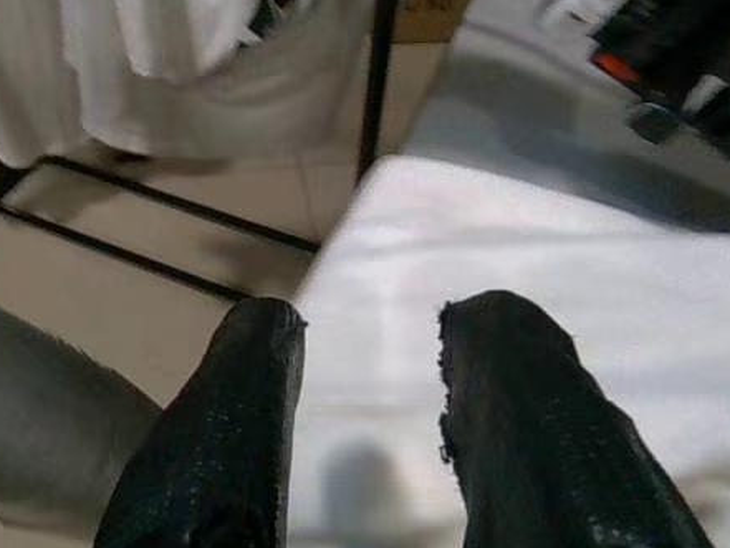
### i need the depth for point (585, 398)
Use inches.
~2.9 in

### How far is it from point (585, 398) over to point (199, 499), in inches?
~1.6 in

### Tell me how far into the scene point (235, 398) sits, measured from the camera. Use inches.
~2.8 in

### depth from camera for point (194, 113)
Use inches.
~32.8 in

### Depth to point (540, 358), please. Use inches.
~3.1 in

